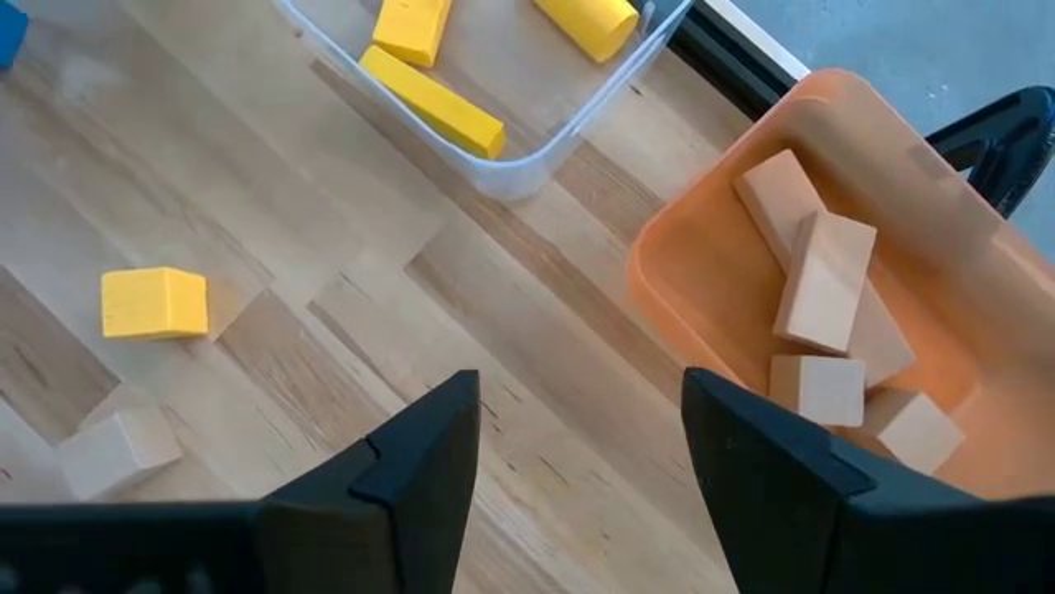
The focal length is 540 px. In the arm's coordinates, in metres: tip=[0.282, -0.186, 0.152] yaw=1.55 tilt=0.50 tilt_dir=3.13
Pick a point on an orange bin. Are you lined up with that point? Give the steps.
Orange bin: at (701, 248)
Going straight down, the gripper lands at: (561, 380)
Gap right in the image ≈ 0.074 m
Gap up in the image ≈ 0.069 m
Image right, in the arm's axes = (cos(yaw), sin(yaw)) = (cos(1.55), sin(1.55)) = (0.021, 1.000)
Image up, in the arm's axes = (-sin(yaw), cos(yaw)) = (-1.000, 0.021)
Move = gap right × image right + gap up × image up = 0.074 × (0.021, 1.000) + 0.069 × (-1.000, 0.021) = (-0.067, 0.075) m
New position = tip + move = (0.282, -0.186) + (-0.067, 0.075) = (0.215, -0.111) m
Length of the move = √((-0.067)² + 0.075²) = 0.101 m
Lined up (within 0.02 m)? 0.101 ≥ 0.02, so no
